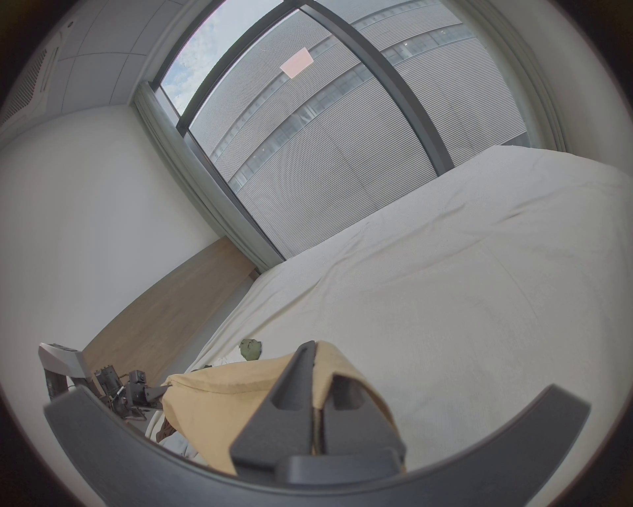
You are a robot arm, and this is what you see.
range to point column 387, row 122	0.846 m.
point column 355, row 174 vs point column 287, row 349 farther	Point column 355, row 174.
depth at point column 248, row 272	1.392 m.
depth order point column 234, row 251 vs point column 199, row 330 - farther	Point column 234, row 251.
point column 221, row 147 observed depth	1.170 m.
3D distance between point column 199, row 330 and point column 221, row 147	1.401 m.
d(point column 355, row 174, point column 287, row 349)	1.063 m.
